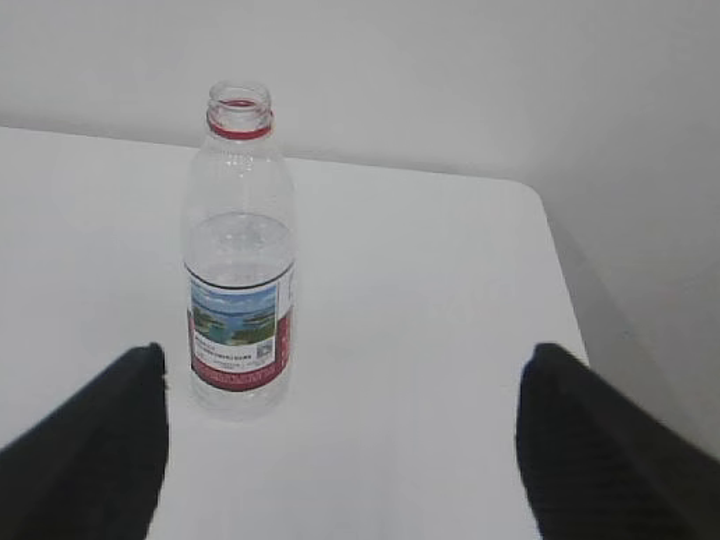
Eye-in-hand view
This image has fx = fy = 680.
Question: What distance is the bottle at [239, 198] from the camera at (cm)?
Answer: ~34.0 cm

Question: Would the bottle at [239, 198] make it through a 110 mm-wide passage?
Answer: yes

